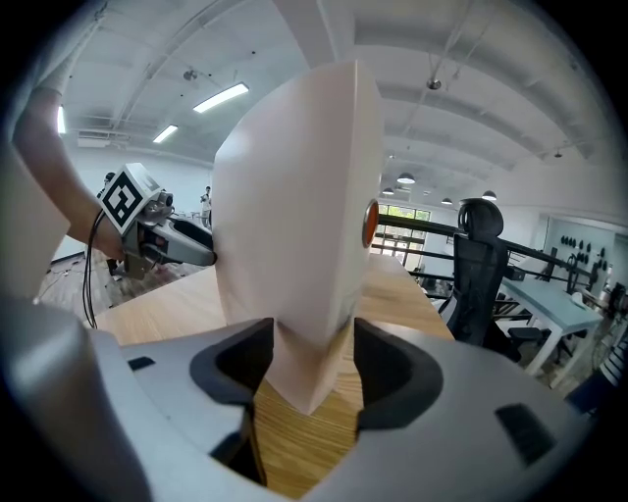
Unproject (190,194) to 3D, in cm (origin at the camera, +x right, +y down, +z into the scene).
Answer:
(-448.6, -196.5, 433.5)

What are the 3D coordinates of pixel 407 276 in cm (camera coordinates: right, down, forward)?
(43.1, 13.2, 60.1)

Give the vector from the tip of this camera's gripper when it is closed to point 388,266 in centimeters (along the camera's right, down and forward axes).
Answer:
(40.3, 4.3, 62.3)

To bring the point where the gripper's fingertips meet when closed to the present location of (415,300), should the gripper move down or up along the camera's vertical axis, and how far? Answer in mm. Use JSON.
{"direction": "down", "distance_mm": 119}

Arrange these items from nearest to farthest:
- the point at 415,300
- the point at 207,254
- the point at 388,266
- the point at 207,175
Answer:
the point at 207,254, the point at 415,300, the point at 388,266, the point at 207,175

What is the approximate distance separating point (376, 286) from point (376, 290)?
3.1 cm

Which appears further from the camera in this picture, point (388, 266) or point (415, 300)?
point (388, 266)

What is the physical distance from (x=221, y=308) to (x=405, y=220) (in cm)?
116.5

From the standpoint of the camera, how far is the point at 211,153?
175.40 inches

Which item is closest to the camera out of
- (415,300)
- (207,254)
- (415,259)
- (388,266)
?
(207,254)

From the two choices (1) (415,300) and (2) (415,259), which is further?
(2) (415,259)

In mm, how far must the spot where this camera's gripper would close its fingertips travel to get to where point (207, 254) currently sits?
163

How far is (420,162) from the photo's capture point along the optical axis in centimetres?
430.7

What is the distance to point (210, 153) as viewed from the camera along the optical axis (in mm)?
4421

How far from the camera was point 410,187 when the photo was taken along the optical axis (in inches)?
219.47

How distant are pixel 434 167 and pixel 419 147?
4.903 feet

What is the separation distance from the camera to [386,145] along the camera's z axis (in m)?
3.904

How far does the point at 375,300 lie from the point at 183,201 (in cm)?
640.1

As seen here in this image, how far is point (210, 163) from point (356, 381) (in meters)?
7.020

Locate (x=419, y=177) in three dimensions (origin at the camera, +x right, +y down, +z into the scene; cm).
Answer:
(454.5, -300.6, 517.6)

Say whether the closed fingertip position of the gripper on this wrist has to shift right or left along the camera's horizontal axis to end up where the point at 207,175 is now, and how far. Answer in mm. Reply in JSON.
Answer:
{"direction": "left", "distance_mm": 4091}

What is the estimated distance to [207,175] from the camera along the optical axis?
15.391 ft

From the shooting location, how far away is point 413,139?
3.255 metres

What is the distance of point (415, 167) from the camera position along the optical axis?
4.707 m

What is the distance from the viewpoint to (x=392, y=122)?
288.4 cm

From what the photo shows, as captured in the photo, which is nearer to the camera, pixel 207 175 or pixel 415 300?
pixel 415 300

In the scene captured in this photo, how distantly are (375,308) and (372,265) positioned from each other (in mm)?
383
